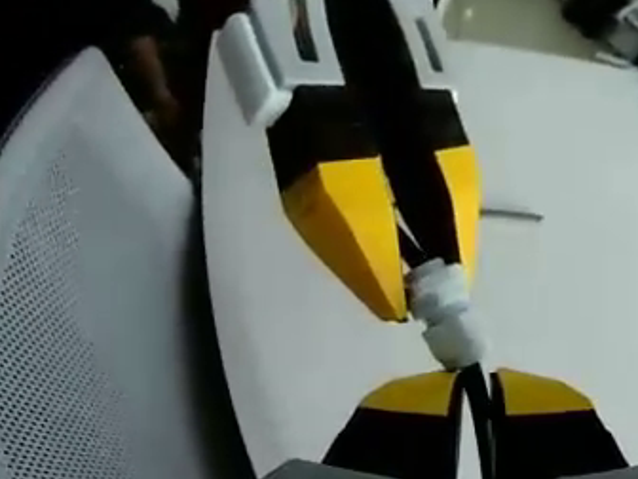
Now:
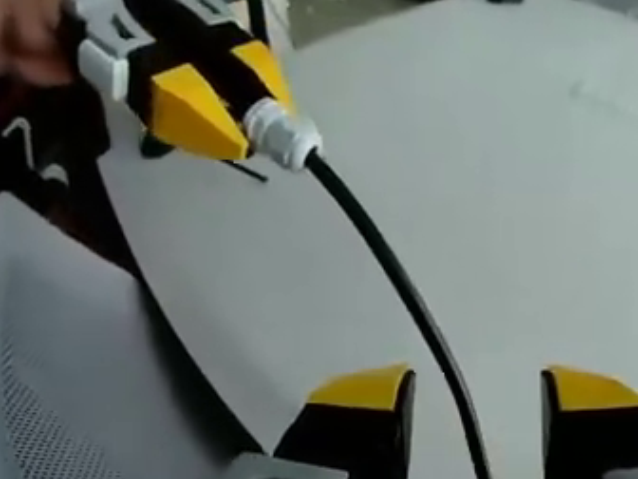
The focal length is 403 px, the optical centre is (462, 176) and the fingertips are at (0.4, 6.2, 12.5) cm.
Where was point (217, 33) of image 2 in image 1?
[426, 99]
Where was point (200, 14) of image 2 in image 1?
[416, 61]
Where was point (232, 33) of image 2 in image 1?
[445, 113]
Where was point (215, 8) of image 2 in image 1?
[435, 54]
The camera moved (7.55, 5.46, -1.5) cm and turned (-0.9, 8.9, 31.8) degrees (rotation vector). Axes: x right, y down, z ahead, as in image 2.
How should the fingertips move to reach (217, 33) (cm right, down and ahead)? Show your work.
Match in image 1: (426, 99)
Lens distortion: too large to triangulate
Depth by eye ≈ 15.4 cm
Right of the camera ≈ -11.5 cm
Down from the camera ≈ -6.7 cm
From the fingertips = (right, down, depth) - fingertips = (-11.5, -6.7, 15.4) - (0.4, 6.2, 12.5) = (-11.9, -12.9, 2.9) cm
Between the fingers? no
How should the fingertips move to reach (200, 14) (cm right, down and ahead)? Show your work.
Match in image 1: (416, 61)
Lens distortion: too large to triangulate
Depth by eye ≈ 15.6 cm
Right of the camera ≈ -13.0 cm
Down from the camera ≈ -8.0 cm
From the fingertips = (right, down, depth) - fingertips = (-13.0, -8.0, 15.6) - (0.4, 6.2, 12.5) = (-13.4, -14.2, 3.1) cm
Between the fingers? no
